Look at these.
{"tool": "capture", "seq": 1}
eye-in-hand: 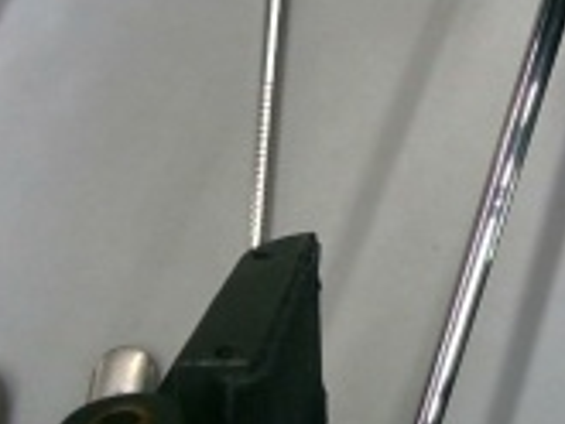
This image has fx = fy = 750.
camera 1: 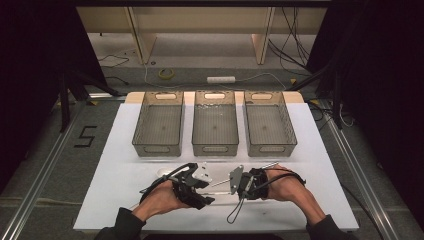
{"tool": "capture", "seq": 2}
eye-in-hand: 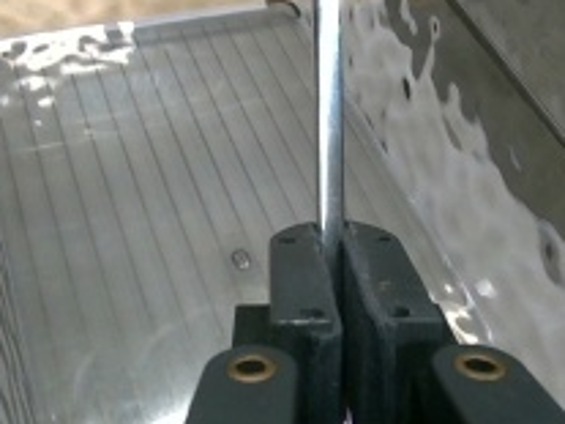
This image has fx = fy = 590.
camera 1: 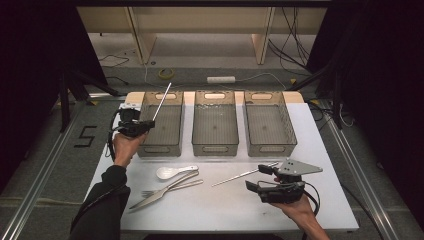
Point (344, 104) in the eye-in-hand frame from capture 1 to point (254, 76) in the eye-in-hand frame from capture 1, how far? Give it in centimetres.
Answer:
2.3
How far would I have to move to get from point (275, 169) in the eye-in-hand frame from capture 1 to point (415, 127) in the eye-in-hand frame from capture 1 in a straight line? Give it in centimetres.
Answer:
3.4
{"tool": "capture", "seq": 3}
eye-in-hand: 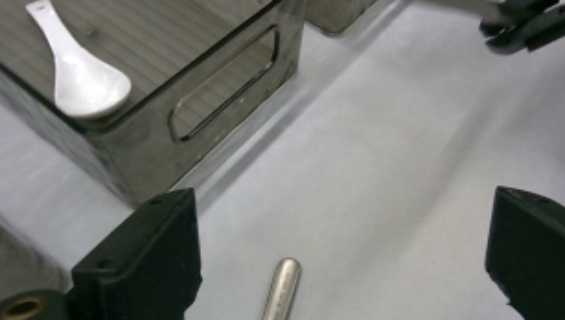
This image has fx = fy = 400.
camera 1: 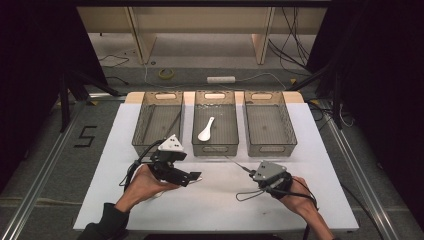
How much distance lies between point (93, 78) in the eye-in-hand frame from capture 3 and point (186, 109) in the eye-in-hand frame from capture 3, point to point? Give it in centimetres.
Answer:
5.7
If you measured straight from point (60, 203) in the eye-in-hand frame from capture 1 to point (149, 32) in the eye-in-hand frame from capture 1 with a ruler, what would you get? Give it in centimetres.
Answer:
4.7
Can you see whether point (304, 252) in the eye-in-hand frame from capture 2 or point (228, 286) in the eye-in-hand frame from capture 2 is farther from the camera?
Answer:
point (228, 286) in the eye-in-hand frame from capture 2
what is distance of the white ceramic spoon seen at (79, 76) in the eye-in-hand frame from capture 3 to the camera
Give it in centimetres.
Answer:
25.6
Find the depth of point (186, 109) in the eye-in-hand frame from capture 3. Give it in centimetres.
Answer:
26.5
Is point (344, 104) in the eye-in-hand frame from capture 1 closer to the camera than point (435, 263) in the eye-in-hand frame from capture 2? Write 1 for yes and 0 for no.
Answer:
1
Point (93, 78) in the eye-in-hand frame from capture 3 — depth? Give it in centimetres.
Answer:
25.5
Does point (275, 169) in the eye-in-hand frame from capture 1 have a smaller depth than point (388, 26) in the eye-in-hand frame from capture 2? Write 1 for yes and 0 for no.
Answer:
1
